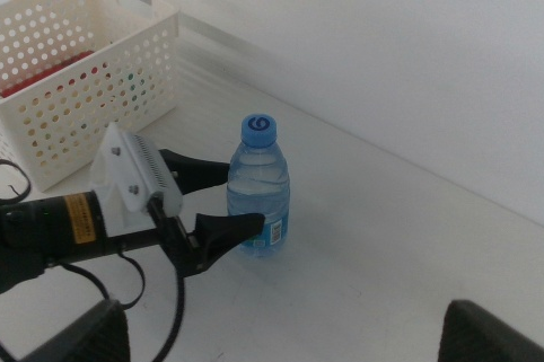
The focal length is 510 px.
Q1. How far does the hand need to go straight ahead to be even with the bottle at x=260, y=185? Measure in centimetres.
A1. The bottle at x=260, y=185: 34.9cm.

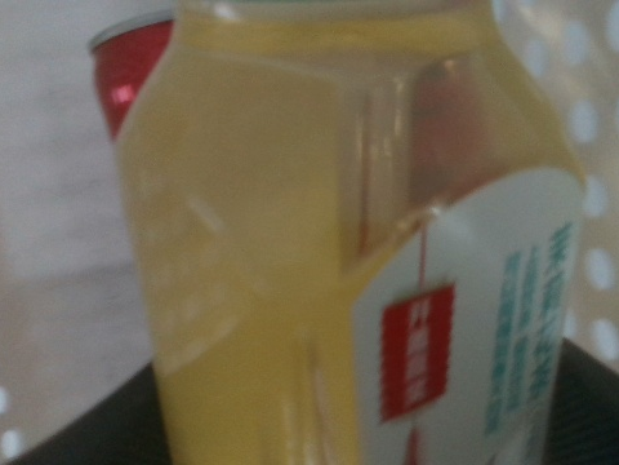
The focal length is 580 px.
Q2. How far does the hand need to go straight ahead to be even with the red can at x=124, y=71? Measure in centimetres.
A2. The red can at x=124, y=71: 10.1cm.

